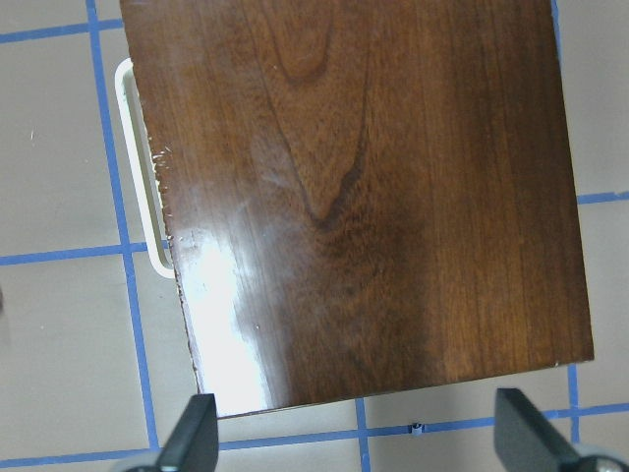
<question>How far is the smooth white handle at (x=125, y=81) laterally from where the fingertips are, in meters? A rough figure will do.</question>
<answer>left by 0.17 meters</answer>
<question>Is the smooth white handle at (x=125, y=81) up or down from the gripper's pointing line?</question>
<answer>up</answer>
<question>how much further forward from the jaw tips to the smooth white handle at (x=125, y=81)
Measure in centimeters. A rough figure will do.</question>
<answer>approximately 23 centimeters</answer>
